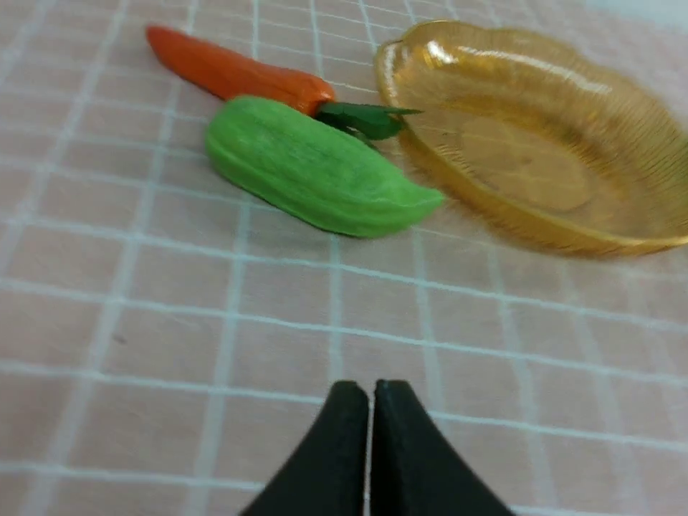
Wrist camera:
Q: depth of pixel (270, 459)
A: ~9.2 in
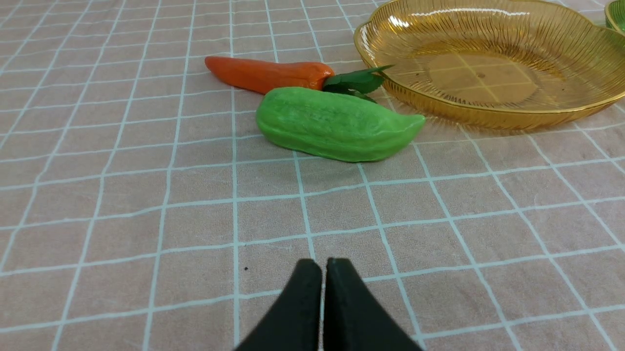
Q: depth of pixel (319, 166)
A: ~13.2 in
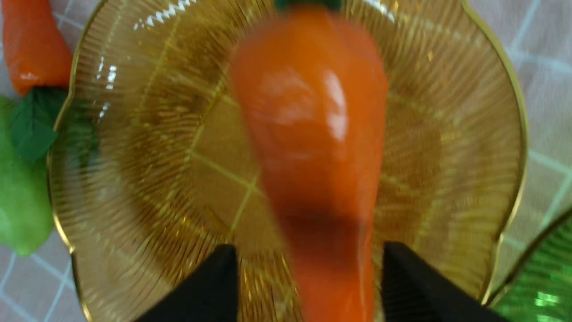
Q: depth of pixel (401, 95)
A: ~8.2 in
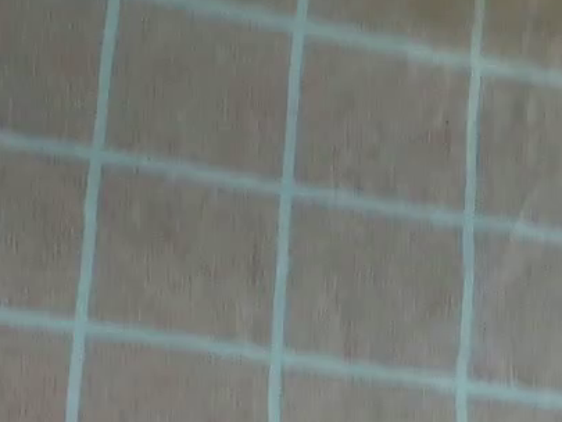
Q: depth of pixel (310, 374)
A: ~11.6 in
